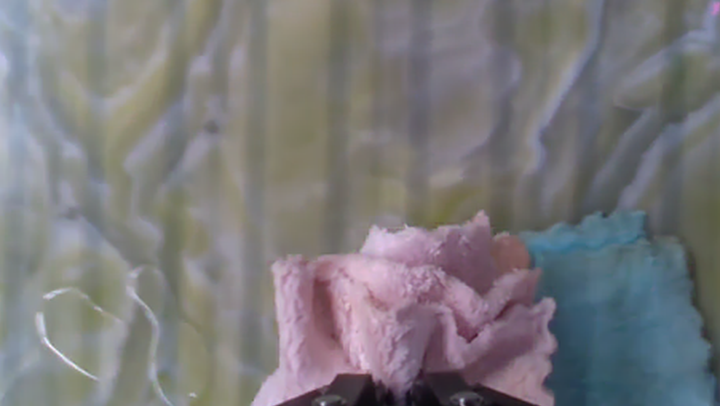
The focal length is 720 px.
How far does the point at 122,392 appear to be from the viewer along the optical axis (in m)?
0.366

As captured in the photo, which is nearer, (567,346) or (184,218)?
(567,346)

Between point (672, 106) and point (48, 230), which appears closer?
point (672, 106)

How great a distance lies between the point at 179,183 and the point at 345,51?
10.3cm

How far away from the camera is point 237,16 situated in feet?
1.156

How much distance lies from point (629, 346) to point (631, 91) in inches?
4.62

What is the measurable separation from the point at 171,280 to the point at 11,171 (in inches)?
3.74

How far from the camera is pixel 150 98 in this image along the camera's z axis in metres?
0.359

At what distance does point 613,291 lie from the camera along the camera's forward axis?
318mm

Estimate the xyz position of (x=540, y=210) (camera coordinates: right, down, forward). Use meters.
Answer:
(0.086, 0.003, 0.338)

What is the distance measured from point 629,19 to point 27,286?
31.8cm

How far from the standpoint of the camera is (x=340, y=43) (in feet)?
1.137

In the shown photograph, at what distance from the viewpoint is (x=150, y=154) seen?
1.181ft

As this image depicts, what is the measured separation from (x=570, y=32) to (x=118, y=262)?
0.803 ft

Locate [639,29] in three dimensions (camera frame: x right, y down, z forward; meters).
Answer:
(0.131, -0.081, 0.329)

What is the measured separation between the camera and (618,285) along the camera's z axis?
31.8 centimetres

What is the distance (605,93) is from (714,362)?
0.443 ft

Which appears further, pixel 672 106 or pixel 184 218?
pixel 184 218

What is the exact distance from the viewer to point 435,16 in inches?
13.42

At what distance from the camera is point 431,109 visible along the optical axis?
0.343 metres

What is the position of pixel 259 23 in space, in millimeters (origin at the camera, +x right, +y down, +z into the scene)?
(-48, -87, 351)
